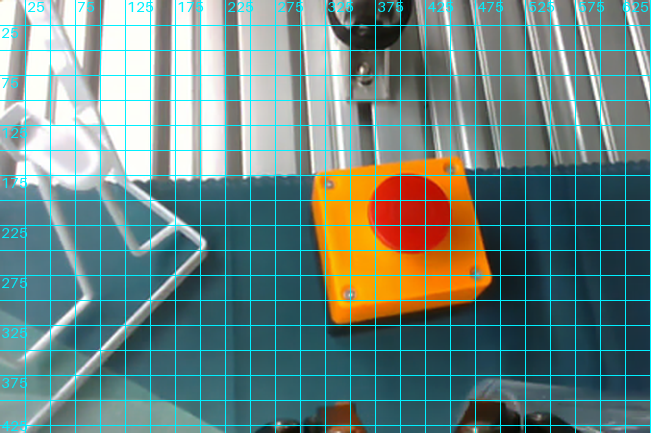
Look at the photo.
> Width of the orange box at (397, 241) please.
roughly 8.0cm
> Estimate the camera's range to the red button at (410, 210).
roughly 33.1cm
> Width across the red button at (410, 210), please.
roughly 3.9cm
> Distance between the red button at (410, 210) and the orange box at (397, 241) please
roughly 1.7cm
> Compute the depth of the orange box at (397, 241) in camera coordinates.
roughly 32.5cm
